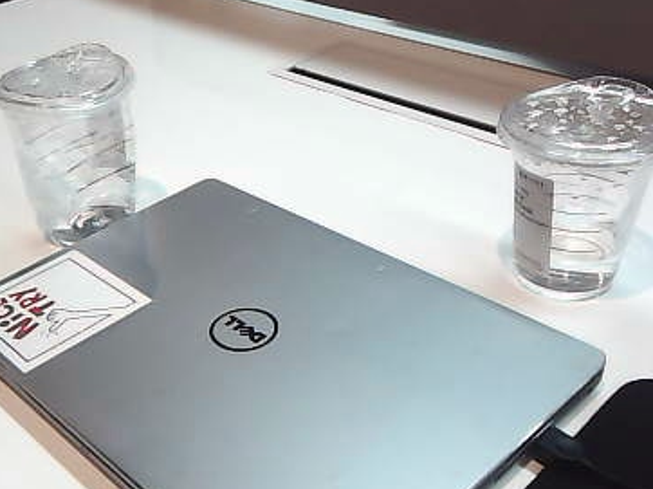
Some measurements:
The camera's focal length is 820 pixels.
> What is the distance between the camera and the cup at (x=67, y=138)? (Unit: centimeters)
Around 54.8 centimeters
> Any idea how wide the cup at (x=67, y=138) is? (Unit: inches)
Around 3.2 inches
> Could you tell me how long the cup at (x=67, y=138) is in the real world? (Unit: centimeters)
Around 12.3 centimeters
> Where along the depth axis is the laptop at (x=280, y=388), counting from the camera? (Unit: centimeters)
Around 43.2 centimeters
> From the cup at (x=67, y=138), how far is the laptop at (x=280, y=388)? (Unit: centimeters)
Around 23.6 centimeters
